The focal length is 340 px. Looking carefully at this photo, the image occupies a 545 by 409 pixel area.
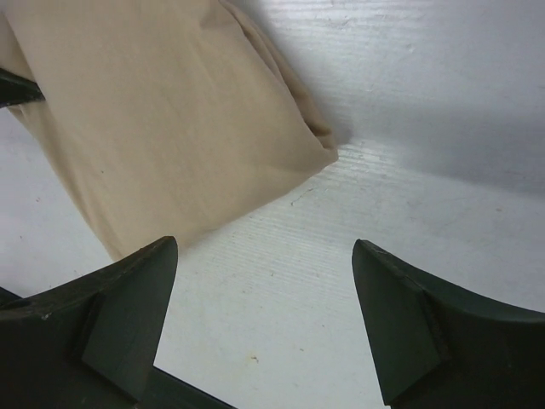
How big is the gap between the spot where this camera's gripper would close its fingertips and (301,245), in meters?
0.098

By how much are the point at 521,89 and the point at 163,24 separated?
0.622ft

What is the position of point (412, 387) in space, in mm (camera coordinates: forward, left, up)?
(88, -37, -49)

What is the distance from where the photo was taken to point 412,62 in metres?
0.162

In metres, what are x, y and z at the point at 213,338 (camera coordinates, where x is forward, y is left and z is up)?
(0.346, 0.059, -0.140)

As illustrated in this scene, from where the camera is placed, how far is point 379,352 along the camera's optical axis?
4.45 inches

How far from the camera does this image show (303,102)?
0.619 ft

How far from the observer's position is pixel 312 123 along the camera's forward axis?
190mm

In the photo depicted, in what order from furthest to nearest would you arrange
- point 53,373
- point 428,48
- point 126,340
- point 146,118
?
point 146,118 → point 428,48 → point 126,340 → point 53,373

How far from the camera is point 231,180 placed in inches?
8.53

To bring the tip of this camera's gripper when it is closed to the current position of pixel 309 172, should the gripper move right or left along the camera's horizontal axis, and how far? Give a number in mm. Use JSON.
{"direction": "right", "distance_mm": 26}

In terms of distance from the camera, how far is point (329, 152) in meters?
0.189

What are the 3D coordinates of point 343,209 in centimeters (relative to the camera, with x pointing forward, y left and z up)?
(21.5, -4.7, -0.4)

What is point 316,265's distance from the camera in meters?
0.245

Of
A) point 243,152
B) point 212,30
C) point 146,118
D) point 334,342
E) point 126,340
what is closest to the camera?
point 126,340

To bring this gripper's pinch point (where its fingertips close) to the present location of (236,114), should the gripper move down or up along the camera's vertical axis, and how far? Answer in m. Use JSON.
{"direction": "up", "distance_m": 0.070}

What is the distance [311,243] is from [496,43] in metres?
0.153

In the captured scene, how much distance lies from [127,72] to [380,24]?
0.522 feet

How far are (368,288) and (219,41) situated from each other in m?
0.146

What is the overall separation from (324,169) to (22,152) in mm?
319

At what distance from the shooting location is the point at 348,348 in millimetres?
268

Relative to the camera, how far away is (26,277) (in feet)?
1.584

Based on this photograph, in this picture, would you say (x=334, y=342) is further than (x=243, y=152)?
Yes

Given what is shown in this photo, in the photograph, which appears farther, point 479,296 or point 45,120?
point 45,120

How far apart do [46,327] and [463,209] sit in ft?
0.631

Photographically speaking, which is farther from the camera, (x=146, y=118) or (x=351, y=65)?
(x=146, y=118)

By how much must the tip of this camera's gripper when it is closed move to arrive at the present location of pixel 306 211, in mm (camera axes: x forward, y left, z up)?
(79, -27, 13)
